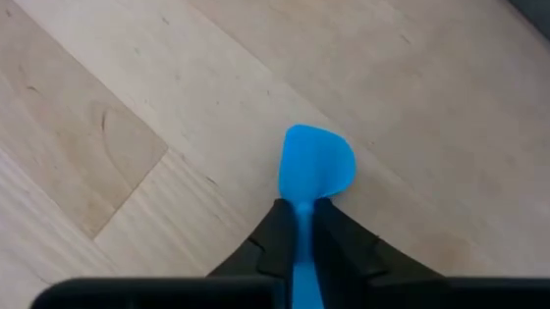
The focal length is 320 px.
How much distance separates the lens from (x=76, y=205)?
0.079 m

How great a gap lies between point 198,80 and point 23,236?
0.198 ft

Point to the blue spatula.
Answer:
[315,163]

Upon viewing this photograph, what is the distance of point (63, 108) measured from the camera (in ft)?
0.256

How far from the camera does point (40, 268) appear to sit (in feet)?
0.260

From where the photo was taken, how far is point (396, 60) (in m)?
0.079

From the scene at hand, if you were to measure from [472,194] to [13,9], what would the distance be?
124mm

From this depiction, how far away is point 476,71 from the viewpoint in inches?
3.11

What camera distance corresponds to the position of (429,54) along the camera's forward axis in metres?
0.079

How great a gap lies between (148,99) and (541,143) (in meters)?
0.099

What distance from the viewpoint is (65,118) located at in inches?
3.07

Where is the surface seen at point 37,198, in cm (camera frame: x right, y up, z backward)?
(-6.0, -1.1, -7.9)

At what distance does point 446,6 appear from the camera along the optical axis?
78 millimetres

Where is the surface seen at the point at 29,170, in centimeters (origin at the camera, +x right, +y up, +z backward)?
(-6.2, -0.4, -7.8)

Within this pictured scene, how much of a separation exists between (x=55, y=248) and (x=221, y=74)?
6.2 centimetres
